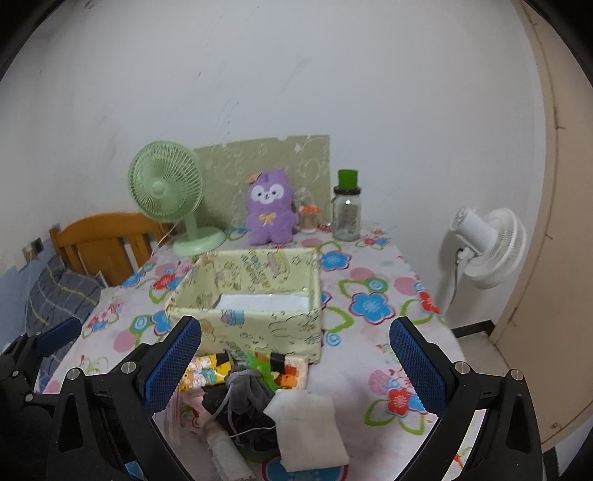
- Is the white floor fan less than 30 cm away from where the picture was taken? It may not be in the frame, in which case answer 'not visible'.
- no
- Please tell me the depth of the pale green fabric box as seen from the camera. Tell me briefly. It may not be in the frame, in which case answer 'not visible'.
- Looks like 39.8 cm.
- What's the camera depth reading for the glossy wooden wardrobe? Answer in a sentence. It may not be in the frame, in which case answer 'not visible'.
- not visible
